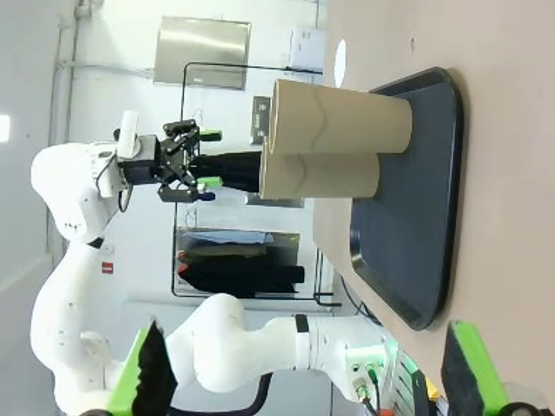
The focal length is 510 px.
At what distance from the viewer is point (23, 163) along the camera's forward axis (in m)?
3.42

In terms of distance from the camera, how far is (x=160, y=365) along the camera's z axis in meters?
0.12

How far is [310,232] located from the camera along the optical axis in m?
4.42

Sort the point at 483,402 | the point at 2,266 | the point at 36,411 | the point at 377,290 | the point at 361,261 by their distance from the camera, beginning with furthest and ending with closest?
the point at 36,411
the point at 2,266
the point at 361,261
the point at 377,290
the point at 483,402

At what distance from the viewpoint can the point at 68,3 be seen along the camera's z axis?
3.86 metres

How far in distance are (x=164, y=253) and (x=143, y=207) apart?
442 millimetres

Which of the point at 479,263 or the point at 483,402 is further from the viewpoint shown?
the point at 479,263

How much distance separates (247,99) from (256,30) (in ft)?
2.04

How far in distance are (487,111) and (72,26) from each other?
4.40 metres

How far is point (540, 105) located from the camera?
319 millimetres

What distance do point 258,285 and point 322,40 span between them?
2.15 metres

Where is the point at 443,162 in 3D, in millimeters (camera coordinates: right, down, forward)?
(157, -43, 466)

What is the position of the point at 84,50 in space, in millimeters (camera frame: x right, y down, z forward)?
(-1708, -1369, 4154)

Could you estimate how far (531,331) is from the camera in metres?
0.32

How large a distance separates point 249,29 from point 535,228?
4.26 metres

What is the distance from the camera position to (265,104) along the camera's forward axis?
14.178 feet

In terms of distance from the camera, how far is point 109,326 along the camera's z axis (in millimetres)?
4386

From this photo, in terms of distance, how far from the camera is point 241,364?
95.0 centimetres

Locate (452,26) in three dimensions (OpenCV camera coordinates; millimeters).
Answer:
(171, -178, 462)

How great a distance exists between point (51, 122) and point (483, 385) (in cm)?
426.0

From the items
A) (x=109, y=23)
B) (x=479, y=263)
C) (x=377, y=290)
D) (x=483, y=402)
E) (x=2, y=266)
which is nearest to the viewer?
(x=483, y=402)

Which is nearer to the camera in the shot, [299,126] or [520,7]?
[520,7]
